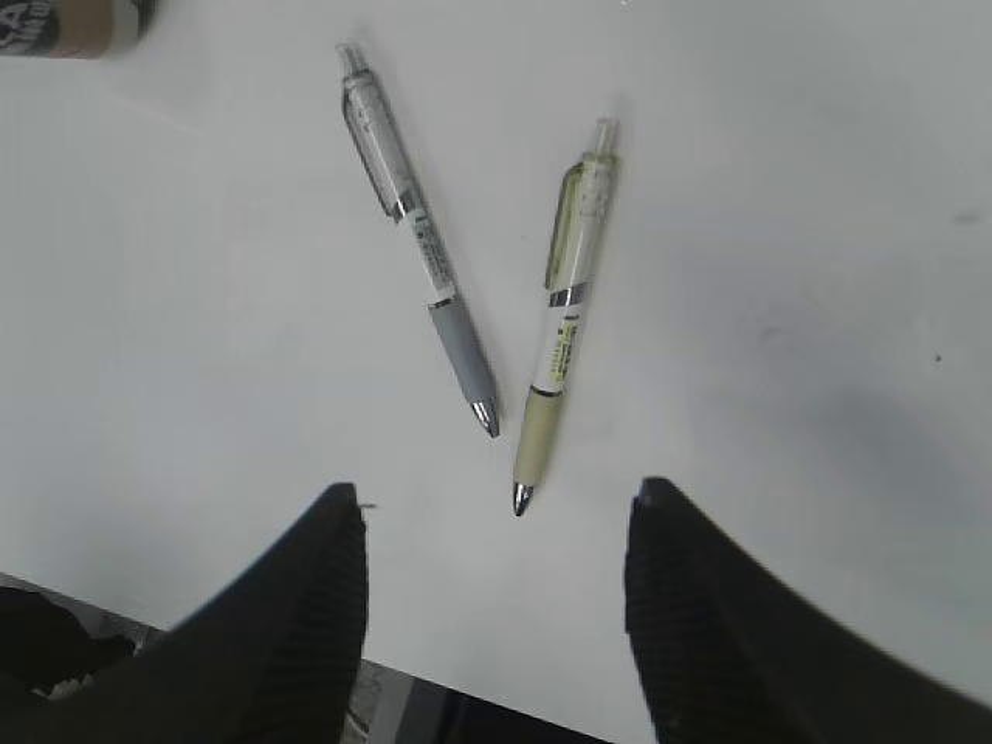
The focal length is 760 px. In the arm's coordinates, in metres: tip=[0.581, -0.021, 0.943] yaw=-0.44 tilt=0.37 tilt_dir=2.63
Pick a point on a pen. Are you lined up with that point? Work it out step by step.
Pen: pixel (363, 99)
Where the gripper would land: (647, 250)
Offset right in the image ≈ -0.100 m
Offset up in the image ≈ 0.045 m
Image right, in the arm's axes = (cos(yaw), sin(yaw)) = (cos(-0.44), sin(-0.44)) = (0.905, -0.426)
Image up, in the arm's axes = (-sin(yaw), cos(yaw)) = (0.426, 0.905)
Move = offset right × image right + offset up × image up = -0.100 × (0.905, -0.426) + 0.045 × (0.426, 0.905) = (-0.071, 0.083) m
New position = tip + move = (0.581, -0.021) + (-0.071, 0.083) = (0.510, 0.062) m
Length of the move = √((-0.071)² + 0.083²) = 0.109 m
Lined up (within 0.02 m)? 0.109 ≥ 0.02, so no
